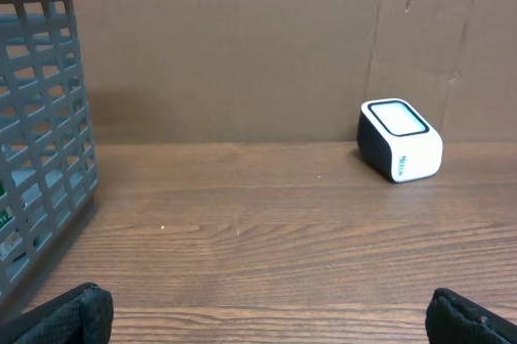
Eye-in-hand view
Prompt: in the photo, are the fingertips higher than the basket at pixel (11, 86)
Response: no

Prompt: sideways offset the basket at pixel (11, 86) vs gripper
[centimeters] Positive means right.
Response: -19.3

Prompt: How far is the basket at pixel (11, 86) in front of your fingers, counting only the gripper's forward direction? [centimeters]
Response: 18.5

